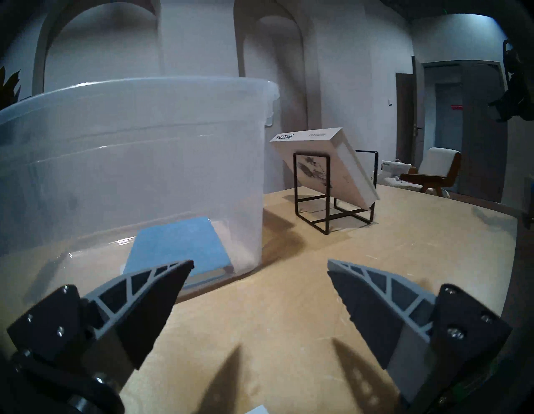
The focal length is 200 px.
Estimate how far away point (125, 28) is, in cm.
102.4
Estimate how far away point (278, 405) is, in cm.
12.0
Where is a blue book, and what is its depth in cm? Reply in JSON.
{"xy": [192, 239], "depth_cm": 21.3}
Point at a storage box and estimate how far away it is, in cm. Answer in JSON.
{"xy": [102, 161], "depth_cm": 15.0}
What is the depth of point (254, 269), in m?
0.280
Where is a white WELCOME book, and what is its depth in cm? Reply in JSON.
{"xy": [351, 186], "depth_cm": 34.3}
